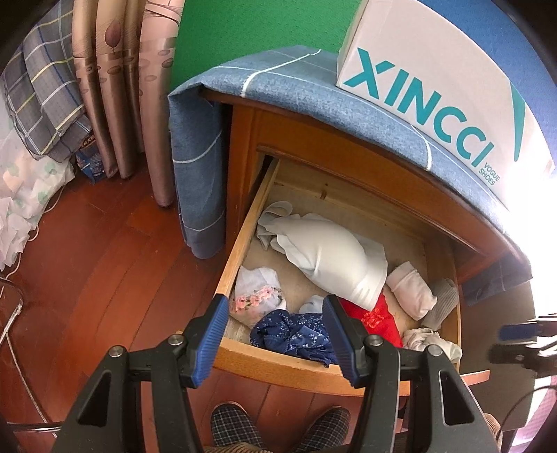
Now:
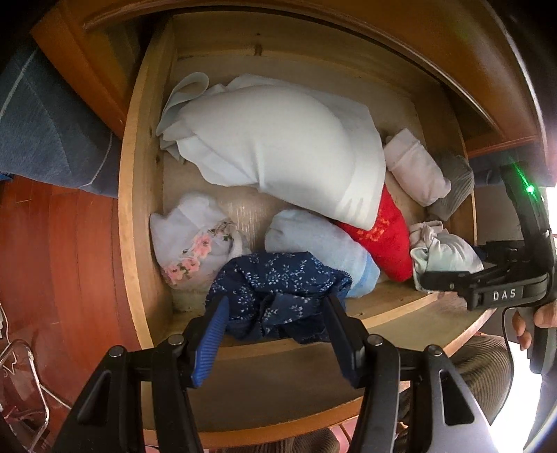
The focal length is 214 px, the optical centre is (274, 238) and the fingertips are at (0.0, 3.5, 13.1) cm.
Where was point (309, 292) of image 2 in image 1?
[322, 332]
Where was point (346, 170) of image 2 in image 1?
[360, 273]
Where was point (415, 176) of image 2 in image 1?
[410, 294]
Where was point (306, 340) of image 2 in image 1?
[314, 361]
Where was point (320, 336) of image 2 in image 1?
[325, 360]
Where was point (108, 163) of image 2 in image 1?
[214, 227]
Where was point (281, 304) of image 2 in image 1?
[304, 332]
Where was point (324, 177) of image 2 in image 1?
[350, 273]
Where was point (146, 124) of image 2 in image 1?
[257, 217]
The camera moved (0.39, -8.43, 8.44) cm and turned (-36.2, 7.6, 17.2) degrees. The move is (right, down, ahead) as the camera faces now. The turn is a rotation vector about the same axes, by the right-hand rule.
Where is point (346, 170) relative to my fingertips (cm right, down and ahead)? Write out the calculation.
In image 1: (360, 273)
Lens distortion: too large to triangulate
Estimated depth ~ 12.3 cm
Right of the camera ~ 4.4 cm
Down from the camera ~ -4.3 cm
From the fingertips = (right, down, depth) - fingertips = (4.4, -4.3, 12.3) - (0.0, 3.5, 13.1) = (4.4, -7.8, -0.8) cm
Would closing now pinch that exact spot? no
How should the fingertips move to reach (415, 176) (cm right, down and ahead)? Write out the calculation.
In image 1: (410, 294)
Lens distortion: too large to triangulate
Estimated depth ~ 18.8 cm
Right of the camera ~ 15.2 cm
Down from the camera ~ -6.7 cm
From the fingertips = (right, down, depth) - fingertips = (15.2, -6.7, 18.8) - (0.0, 3.5, 13.1) = (15.2, -10.2, 5.7) cm
Would closing now pinch that exact spot? no
